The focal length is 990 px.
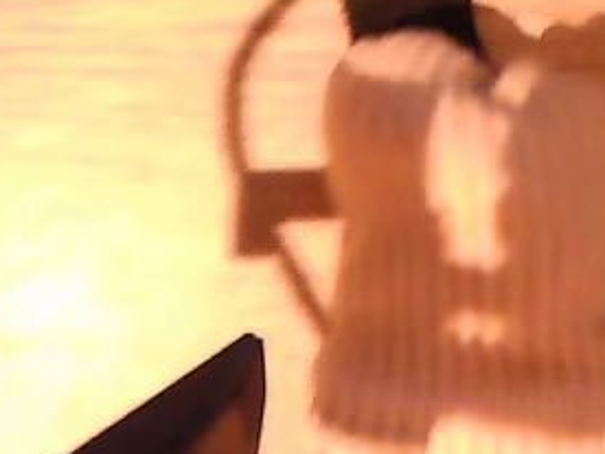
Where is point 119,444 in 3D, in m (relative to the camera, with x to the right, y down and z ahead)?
(-0.018, 0.021, 0.103)

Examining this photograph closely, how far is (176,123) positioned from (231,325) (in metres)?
0.044

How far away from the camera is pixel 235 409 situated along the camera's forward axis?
0.384ft

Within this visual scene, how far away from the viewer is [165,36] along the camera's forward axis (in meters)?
0.212

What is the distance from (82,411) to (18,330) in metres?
0.022

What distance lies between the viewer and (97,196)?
8.51 inches

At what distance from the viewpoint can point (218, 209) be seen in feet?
0.706

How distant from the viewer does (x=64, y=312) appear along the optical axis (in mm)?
219

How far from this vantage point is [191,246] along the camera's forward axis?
0.216m

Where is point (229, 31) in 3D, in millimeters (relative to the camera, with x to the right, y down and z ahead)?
(-15, -41, 211)

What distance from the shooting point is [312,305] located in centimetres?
21.6

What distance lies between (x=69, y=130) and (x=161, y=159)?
0.064ft

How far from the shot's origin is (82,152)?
0.706 feet

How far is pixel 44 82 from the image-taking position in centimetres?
21.4

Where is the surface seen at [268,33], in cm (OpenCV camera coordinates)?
(-0.7, -4.1, 21.0)
